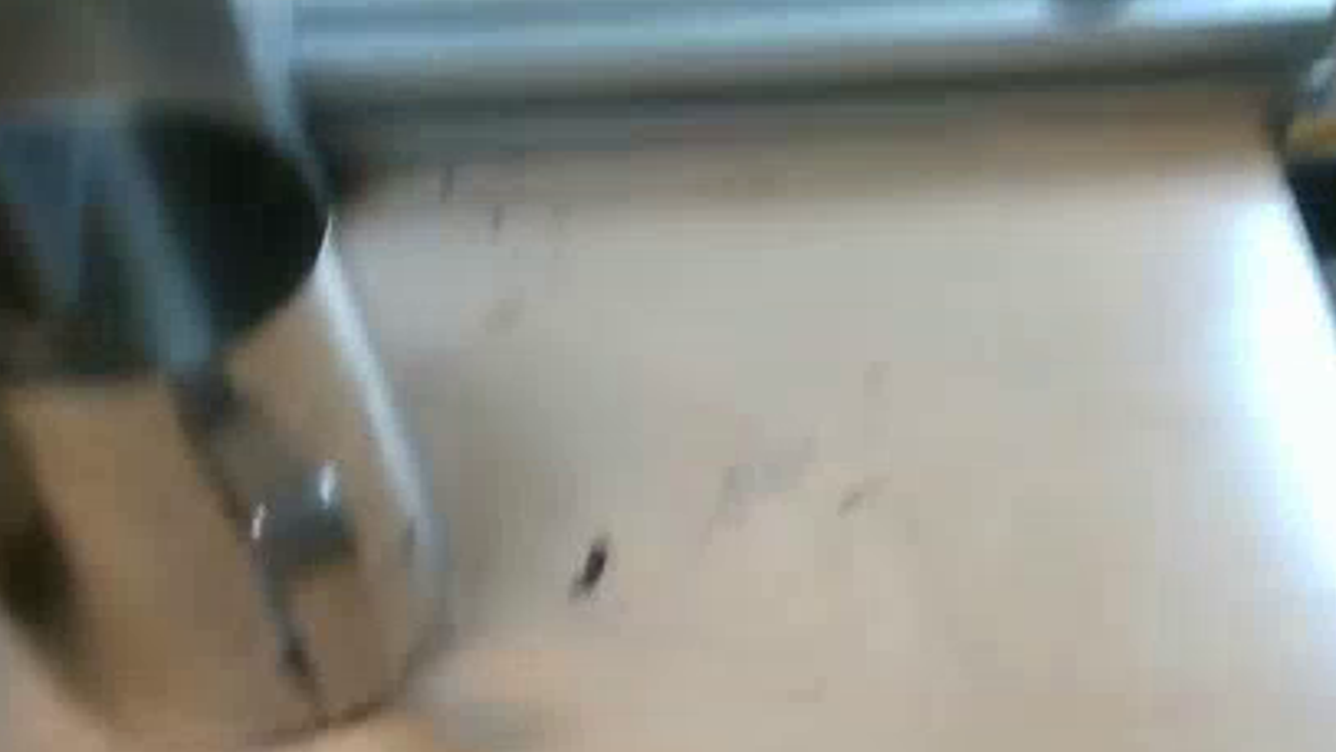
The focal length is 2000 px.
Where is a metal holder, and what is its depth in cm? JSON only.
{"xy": [155, 461], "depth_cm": 30.8}
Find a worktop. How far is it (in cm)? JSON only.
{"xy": [927, 592], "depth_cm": 39.4}
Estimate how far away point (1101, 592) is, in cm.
39.5
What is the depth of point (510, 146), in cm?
47.8
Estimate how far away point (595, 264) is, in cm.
45.7
